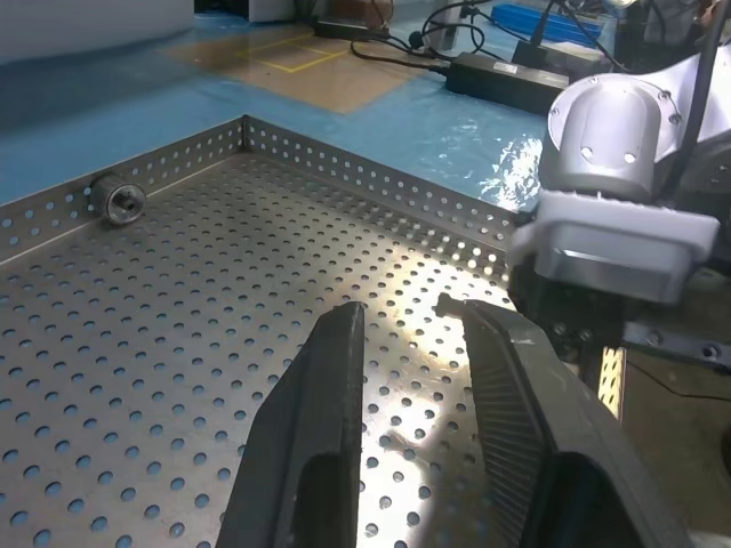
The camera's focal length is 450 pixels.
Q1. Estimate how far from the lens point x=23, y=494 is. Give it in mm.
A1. 188

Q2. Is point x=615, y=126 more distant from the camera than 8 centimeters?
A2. Yep.

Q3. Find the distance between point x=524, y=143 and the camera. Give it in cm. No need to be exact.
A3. 61

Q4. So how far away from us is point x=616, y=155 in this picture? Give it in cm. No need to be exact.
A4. 19

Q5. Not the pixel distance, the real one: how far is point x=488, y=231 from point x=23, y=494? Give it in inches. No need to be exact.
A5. 14

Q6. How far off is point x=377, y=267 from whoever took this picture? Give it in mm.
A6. 345

